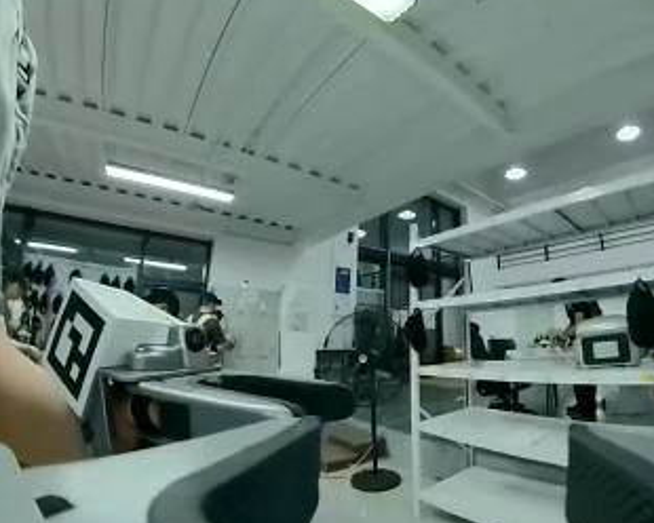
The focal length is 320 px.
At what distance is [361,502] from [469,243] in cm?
202.9

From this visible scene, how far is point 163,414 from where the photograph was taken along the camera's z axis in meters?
0.168

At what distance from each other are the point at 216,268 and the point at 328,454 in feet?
9.726

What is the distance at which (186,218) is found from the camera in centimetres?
463.8

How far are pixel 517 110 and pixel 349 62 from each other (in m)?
1.291

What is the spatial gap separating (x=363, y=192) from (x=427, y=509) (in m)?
3.171

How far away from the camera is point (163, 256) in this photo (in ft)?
15.458

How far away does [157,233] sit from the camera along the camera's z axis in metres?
4.759

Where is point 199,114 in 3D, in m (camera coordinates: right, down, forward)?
(-1.069, -1.148, 2.546)

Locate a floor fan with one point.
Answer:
(376,393)

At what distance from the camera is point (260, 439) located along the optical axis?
0.073 meters

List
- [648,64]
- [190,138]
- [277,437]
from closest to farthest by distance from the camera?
1. [277,437]
2. [648,64]
3. [190,138]

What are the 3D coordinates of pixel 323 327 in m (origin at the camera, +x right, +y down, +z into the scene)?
(-0.072, 1.021, 4.998)

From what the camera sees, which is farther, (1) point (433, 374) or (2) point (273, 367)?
(2) point (273, 367)

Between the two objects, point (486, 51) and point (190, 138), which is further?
point (190, 138)

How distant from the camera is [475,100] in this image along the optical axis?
1.830 m

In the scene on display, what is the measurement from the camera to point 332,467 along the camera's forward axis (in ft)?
8.701

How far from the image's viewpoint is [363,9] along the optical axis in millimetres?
1323
